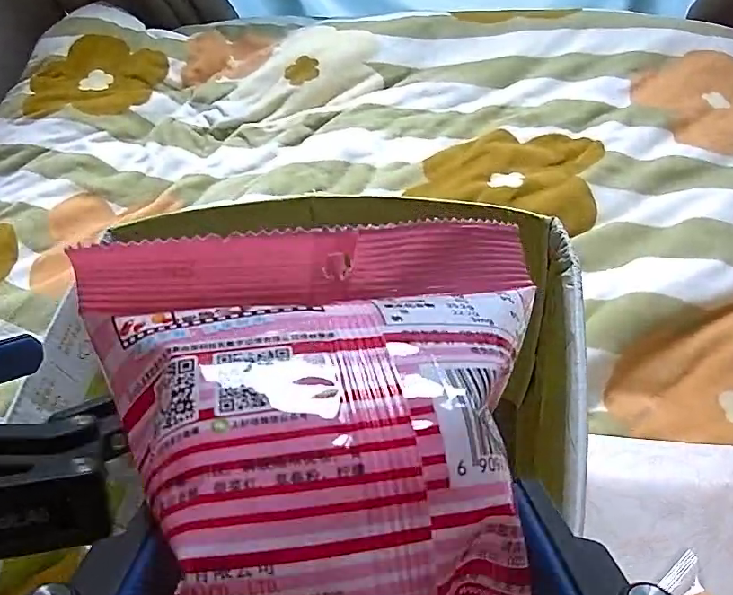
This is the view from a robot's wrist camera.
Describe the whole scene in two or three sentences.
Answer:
A pink striped snack-style bag with QR codes and a barcode is held up close to the camera, in front of an open container with a greenish inside. Behind it is a quilted cloth with green and white stripes and large orange and mustard flowers. Dark and blue gripper parts show along the sides and bottom of the view.
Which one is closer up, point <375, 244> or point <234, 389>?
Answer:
point <234, 389>
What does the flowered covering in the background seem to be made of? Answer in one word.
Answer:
Fabric
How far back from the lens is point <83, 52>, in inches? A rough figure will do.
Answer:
38 inches
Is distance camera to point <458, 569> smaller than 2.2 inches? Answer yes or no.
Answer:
no
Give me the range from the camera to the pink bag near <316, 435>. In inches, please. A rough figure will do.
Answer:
4 inches
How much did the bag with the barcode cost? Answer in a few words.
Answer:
Can't tell from the photo.
